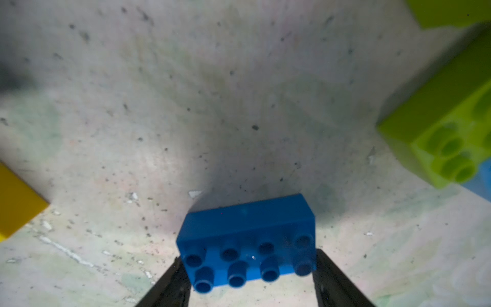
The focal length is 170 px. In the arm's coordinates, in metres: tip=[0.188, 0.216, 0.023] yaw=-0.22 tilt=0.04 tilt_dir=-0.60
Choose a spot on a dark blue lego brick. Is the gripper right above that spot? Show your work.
Dark blue lego brick: pixel (251, 241)
Spot straight below the gripper: (249, 257)
Gap right in the image: about 0.001 m
Gap up in the image: about 0.021 m
Image right, in the arm's axes = (cos(yaw), sin(yaw)) = (cos(-0.22), sin(-0.22)) = (0.976, -0.218)
Image up, in the arm's axes = (-sin(yaw), cos(yaw)) = (0.218, 0.976)
Move = gap right * image right + gap up * image up = 0.001 * (0.976, -0.218) + 0.021 * (0.218, 0.976) = (0.006, 0.020) m
Target = tip + move = (0.188, 0.216) + (0.006, 0.020) = (0.194, 0.236) m
Distance to move = sqrt(0.006^2 + 0.020^2) = 0.021 m
Lined up (within 0.02 m)? 0.021 >= 0.02, so no
